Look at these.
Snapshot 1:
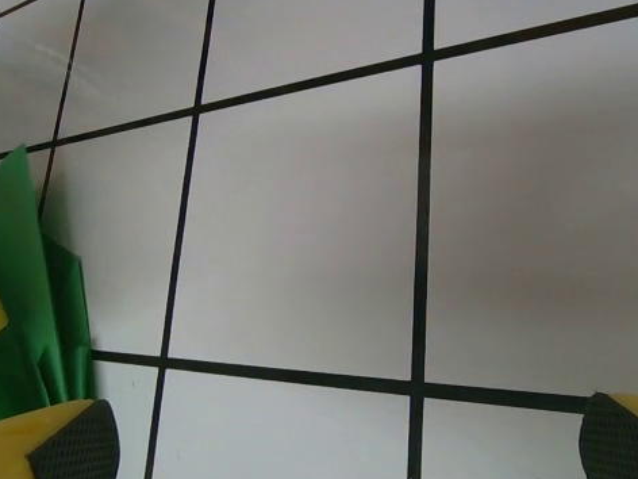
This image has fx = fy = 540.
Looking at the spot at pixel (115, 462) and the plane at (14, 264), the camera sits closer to the spot at pixel (115, 462).
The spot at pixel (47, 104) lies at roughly two hundred eighty-four millimetres from the camera.
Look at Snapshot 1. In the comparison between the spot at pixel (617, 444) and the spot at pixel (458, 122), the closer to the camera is the spot at pixel (617, 444).
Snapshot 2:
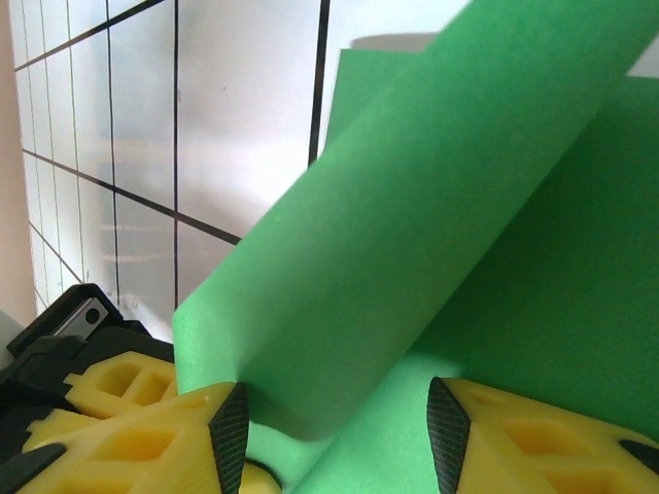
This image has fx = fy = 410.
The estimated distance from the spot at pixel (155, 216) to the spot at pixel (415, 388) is one hundred seventy-four millimetres.
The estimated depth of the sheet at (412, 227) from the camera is seventy-one millimetres.
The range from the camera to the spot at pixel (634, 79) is sixty-four millimetres.
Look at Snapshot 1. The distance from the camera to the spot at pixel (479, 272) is one hundred forty-three millimetres.
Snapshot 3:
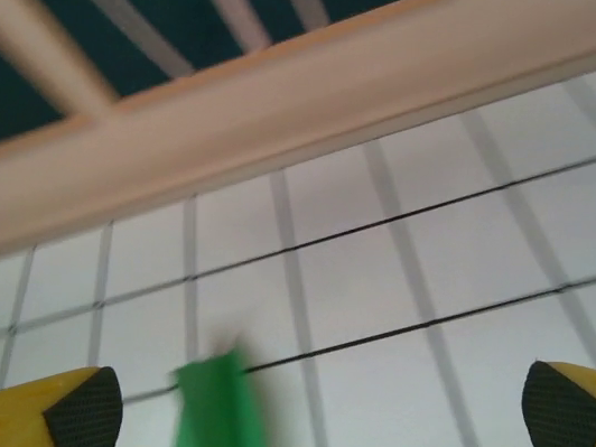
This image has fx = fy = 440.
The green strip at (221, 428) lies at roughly three hundred thirty millimetres from the camera.
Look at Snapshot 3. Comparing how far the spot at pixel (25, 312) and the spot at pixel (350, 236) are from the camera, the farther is the spot at pixel (25, 312).
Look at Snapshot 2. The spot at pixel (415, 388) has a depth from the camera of one hundred two millimetres.
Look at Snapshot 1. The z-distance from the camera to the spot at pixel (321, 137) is one hundred eighty-one millimetres.
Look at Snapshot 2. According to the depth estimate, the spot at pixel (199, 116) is one hundred seventy-two millimetres from the camera.
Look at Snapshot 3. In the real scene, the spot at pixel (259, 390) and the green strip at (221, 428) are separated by thirty-nine millimetres, point to point.
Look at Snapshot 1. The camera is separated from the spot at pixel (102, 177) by two hundred forty-four millimetres.
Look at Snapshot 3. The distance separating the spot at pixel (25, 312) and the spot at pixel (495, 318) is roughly four hundred fifty-four millimetres.
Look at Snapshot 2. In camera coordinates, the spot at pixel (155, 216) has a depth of two hundred twenty millimetres.
